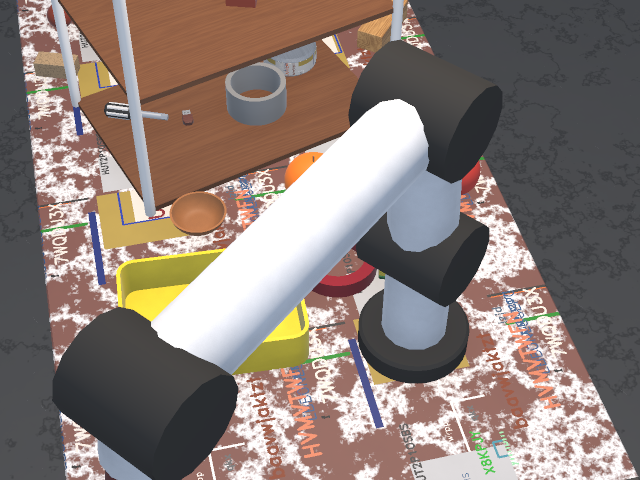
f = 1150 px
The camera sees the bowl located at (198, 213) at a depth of 1.6 m.
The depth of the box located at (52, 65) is 1.8 m.
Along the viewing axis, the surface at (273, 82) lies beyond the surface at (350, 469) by 0.4 m.
